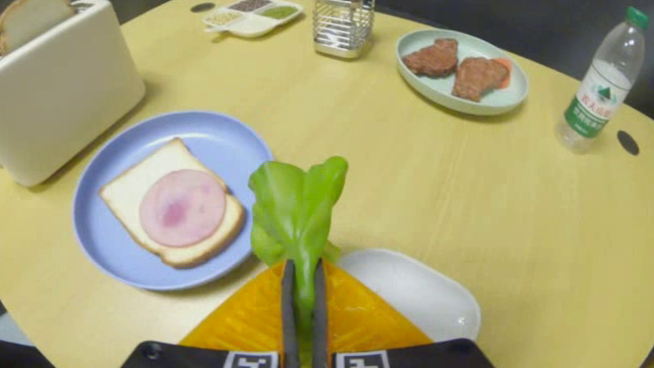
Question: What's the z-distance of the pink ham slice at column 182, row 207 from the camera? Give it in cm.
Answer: ~25.8 cm.

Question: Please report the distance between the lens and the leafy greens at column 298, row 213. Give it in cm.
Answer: ~15.1 cm.

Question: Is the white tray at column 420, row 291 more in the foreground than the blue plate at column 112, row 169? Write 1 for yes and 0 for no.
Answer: 1

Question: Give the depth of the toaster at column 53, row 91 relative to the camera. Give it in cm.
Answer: ~23.7 cm.

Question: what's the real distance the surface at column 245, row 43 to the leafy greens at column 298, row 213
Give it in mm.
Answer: ~447 mm.

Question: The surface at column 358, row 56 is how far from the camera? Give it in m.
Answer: ~0.451 m.

